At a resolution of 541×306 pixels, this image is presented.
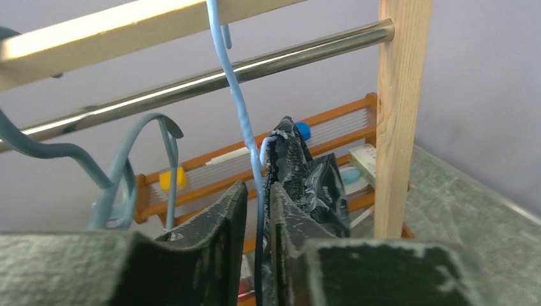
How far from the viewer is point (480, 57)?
595 mm

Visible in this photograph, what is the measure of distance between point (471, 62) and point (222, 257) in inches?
29.93

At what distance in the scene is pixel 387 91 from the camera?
0.148m

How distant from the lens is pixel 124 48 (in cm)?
11.3

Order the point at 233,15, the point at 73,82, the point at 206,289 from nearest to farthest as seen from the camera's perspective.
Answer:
1. the point at 206,289
2. the point at 233,15
3. the point at 73,82

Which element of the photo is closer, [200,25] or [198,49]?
[200,25]

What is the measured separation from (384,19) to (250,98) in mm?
499

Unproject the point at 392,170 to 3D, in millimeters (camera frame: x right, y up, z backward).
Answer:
(79, -10, -177)

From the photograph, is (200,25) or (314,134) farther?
(314,134)

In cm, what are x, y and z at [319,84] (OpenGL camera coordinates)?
(12.1, 17.0, -66.6)

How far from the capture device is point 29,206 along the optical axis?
51.7 centimetres

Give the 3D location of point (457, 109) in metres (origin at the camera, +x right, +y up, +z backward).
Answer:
(0.483, 0.117, -0.700)

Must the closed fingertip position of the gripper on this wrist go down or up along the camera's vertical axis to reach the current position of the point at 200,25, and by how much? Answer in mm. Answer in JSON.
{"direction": "up", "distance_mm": 71}

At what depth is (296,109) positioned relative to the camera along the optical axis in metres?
0.676

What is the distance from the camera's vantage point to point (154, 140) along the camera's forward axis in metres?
0.557

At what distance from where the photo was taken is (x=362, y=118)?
536mm

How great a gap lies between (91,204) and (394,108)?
61.7 cm

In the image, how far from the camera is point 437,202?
68.0 cm

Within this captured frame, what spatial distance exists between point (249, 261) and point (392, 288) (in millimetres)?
663

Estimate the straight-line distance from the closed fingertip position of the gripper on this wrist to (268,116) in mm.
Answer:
516

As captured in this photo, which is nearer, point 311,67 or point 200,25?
point 200,25

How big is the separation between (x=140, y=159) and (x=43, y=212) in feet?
0.685

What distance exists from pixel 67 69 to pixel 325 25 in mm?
588

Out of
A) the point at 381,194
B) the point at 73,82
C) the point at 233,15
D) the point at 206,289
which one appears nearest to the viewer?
the point at 206,289

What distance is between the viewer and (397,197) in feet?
0.646

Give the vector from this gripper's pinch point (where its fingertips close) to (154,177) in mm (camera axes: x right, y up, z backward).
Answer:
(-212, -26, -372)

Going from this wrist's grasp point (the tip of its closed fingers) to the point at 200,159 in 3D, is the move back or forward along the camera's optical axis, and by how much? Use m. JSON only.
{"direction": "forward", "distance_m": 0.380}
